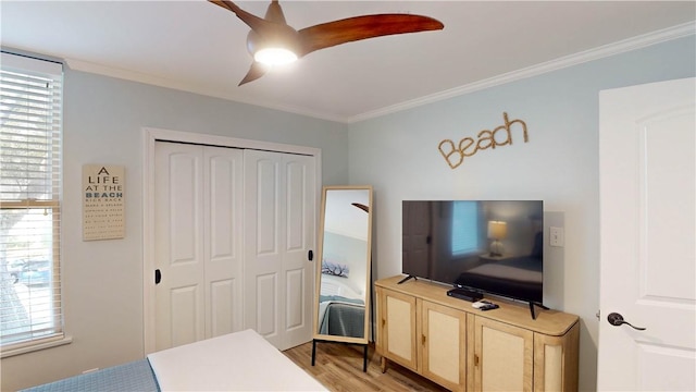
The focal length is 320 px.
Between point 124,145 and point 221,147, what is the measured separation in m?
0.71

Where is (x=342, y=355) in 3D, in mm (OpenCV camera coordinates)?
(-58, 1550, 3150)

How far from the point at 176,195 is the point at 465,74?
2433 mm

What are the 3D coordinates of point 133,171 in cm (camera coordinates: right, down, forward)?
(-158, -18, 238)

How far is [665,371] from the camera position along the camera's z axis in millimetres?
1534

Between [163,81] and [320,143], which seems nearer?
[163,81]

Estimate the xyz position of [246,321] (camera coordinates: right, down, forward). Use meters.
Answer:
(-0.94, 1.16, 3.00)

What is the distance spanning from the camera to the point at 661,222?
60.7 inches

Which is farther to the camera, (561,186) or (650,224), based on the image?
(561,186)

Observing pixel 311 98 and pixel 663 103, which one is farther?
pixel 311 98

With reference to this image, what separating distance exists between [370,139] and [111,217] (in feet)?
7.83

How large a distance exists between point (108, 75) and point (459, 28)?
2349 millimetres

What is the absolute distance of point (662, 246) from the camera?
1.54 metres

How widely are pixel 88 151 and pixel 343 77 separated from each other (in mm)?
1849

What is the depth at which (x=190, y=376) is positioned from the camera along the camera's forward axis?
62.5 inches

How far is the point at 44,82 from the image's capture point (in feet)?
6.84

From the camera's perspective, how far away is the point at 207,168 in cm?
276

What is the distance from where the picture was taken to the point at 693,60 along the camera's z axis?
1.70m

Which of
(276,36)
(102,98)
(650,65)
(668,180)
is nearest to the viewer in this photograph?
(276,36)

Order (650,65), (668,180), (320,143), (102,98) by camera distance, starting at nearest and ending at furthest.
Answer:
(668,180) < (650,65) < (102,98) < (320,143)

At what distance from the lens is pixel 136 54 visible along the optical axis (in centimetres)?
207

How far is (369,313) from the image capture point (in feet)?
9.96

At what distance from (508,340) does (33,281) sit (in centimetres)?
302
